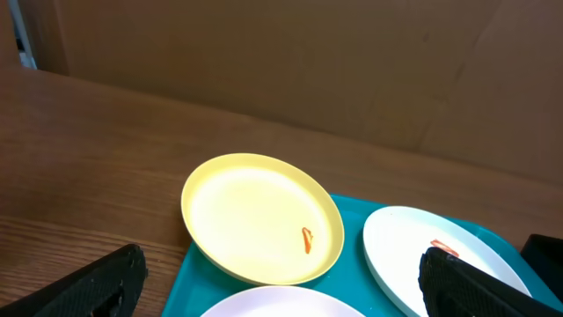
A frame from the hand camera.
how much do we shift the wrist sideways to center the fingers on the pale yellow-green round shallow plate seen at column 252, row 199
0.037 meters to the left.
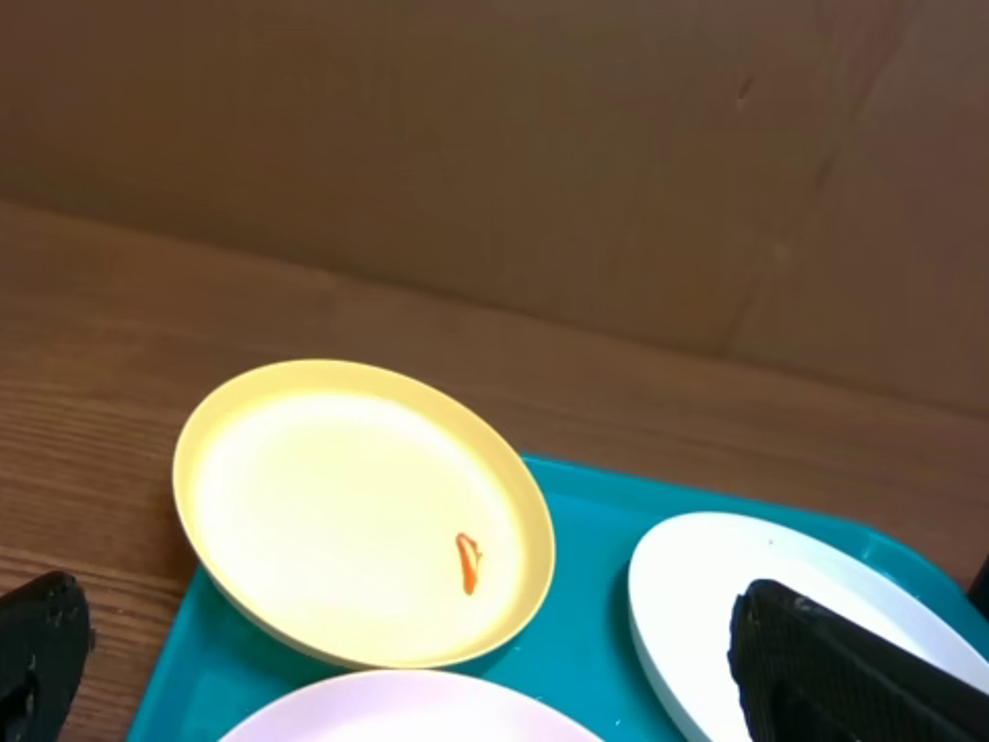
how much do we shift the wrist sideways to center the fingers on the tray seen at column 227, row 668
0.070 meters to the left.
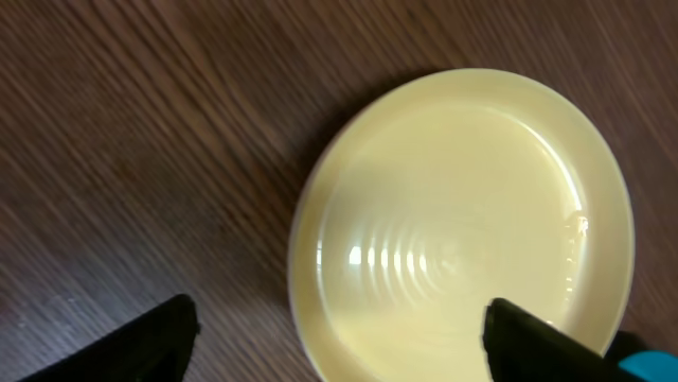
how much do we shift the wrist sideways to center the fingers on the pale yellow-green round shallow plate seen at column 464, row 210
0.072 meters to the right.
